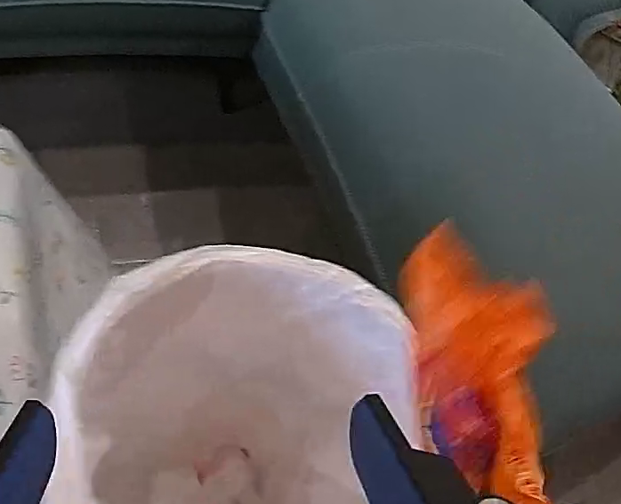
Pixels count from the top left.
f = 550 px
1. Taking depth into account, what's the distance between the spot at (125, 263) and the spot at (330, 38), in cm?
~45.6 cm
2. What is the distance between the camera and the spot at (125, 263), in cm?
~81.7 cm
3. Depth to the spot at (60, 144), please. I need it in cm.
~88.7 cm
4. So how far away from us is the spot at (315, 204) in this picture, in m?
~1.051 m
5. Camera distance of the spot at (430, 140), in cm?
~61.0 cm
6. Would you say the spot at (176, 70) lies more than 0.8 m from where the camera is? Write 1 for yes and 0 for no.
1
